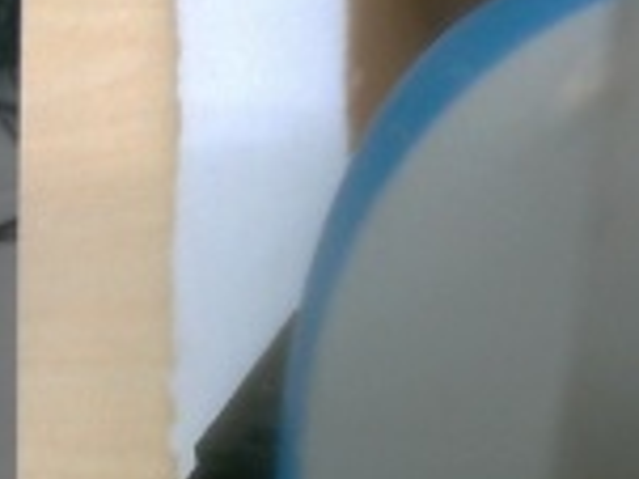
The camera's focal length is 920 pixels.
Input: which one is more distant the spot at pixel (x=256, y=286) or the spot at pixel (x=10, y=188)
Output: The spot at pixel (x=10, y=188).
Input: Find the distance between the spot at pixel (x=289, y=125) and the camera.
Output: ~433 millimeters.
Input: What distance separates the spot at pixel (x=179, y=103) from the camera?
Output: ~456 millimeters.
Input: Please tell me the depth of the spot at pixel (x=243, y=201) as seen from the camera.
Output: ~432 millimeters.
